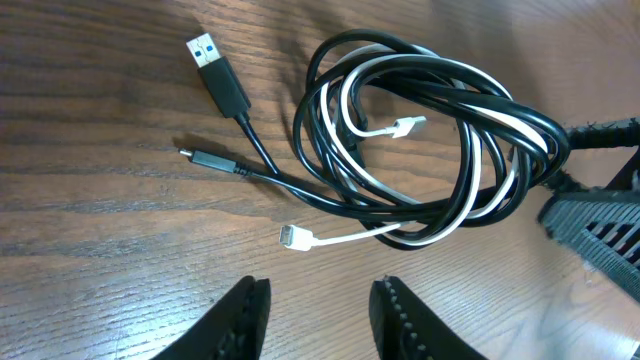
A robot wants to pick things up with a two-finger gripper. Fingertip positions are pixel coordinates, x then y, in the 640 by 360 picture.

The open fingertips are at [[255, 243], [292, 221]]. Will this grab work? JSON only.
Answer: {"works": false, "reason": "blocked"}

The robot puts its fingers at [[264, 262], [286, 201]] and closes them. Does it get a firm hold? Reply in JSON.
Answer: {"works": true}

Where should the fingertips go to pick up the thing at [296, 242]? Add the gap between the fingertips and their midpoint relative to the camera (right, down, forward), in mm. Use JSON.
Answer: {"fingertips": [[263, 252], [285, 212]], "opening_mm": 25, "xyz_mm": [-26, 28, 178]}

